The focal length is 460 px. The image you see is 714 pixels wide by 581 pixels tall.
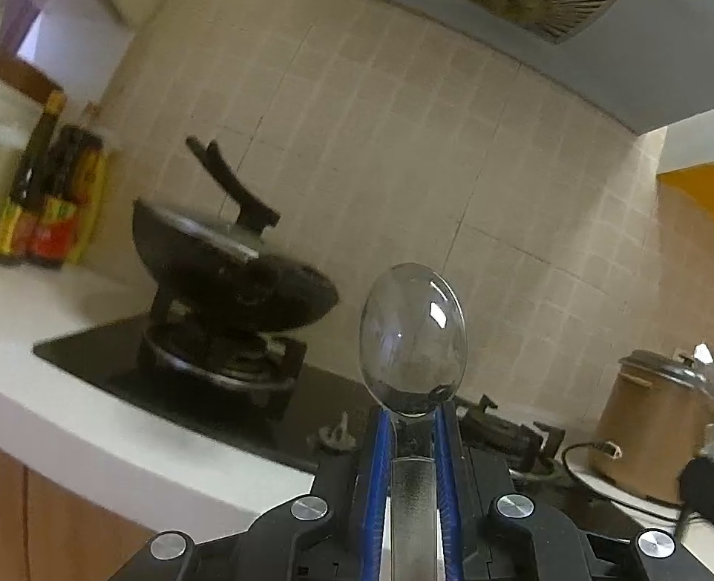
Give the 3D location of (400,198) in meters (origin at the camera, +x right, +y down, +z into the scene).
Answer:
(0.083, -0.181, 0.880)

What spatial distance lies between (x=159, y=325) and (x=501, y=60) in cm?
85.4

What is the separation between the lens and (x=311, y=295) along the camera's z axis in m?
0.52

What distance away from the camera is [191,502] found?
0.28 meters

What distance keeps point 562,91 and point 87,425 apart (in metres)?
1.05

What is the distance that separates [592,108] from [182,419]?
3.372 feet

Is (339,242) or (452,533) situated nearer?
(452,533)

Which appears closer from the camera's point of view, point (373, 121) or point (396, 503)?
point (396, 503)

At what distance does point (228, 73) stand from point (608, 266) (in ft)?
3.05

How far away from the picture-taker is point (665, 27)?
1.823 ft

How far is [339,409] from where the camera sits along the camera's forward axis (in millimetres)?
586

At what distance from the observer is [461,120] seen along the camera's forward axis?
88.1 cm

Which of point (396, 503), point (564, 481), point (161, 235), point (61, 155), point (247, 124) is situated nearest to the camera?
point (396, 503)

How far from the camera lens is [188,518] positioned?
0.916 ft

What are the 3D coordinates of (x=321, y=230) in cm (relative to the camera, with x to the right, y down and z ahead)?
(-6.9, -11.4, 87.2)

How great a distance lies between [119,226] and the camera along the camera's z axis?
83.5 cm

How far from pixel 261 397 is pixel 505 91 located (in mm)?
791

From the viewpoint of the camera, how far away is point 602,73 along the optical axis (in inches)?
31.20

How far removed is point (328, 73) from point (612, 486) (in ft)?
3.12

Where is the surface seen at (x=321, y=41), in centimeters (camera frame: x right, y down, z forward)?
(-8.6, -51.7, 85.0)

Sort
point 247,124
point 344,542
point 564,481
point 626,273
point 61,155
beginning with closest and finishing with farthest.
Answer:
1. point 344,542
2. point 564,481
3. point 61,155
4. point 247,124
5. point 626,273

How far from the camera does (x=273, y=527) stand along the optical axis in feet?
0.24

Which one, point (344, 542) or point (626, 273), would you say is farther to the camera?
point (626, 273)
